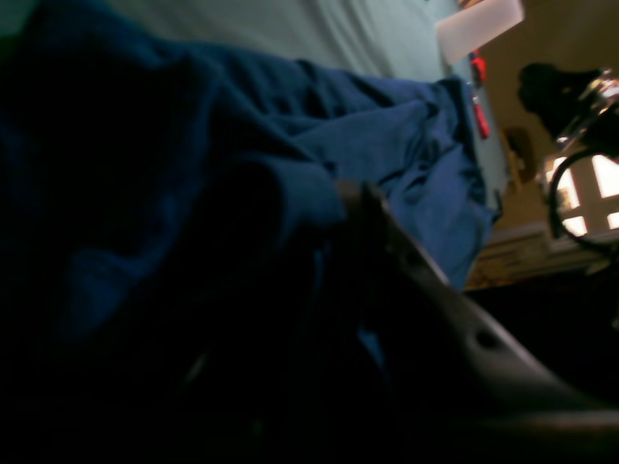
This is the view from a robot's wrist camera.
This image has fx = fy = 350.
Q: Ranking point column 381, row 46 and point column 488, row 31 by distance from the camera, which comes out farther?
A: Point column 488, row 31 sits farther back.
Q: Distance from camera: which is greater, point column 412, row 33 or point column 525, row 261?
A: Probably point column 525, row 261.
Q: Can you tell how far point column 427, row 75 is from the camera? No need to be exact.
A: 43 centimeters or so.
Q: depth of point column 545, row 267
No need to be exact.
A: The depth is 92 centimeters.
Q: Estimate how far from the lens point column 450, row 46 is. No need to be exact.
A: It's roughly 58 centimeters from the lens.
